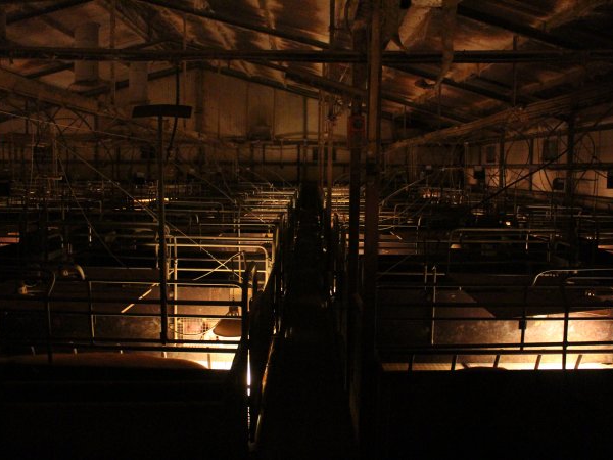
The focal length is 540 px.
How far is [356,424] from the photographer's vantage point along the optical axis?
4.55m

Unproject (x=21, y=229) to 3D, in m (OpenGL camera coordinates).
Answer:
(-4.22, 0.01, -8.07)

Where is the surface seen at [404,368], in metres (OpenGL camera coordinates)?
(1.19, -1.68, -6.52)

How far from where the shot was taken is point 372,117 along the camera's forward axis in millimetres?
3610

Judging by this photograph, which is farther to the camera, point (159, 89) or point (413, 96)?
point (159, 89)

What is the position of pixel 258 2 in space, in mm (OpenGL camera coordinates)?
(-918, 4399, -10437)

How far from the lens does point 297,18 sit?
10.4 metres

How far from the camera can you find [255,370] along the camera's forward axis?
431 centimetres

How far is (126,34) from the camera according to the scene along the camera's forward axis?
16.7 metres

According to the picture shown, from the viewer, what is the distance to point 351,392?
4941mm

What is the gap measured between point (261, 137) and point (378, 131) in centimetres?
2107

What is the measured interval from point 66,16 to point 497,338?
12.9 metres

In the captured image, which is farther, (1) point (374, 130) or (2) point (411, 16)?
(2) point (411, 16)

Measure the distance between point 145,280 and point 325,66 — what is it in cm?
464

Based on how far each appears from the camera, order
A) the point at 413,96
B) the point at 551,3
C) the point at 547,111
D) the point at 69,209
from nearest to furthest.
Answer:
the point at 547,111
the point at 551,3
the point at 69,209
the point at 413,96

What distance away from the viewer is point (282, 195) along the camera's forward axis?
52.6 ft

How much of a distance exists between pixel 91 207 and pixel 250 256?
7.27 meters

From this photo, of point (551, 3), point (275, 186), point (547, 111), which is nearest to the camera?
point (547, 111)

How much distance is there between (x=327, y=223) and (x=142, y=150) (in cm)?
1421

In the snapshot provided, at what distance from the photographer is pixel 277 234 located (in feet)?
23.1

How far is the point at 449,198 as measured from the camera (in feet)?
48.7

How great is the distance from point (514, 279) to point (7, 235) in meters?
7.05

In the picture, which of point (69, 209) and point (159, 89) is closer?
point (69, 209)
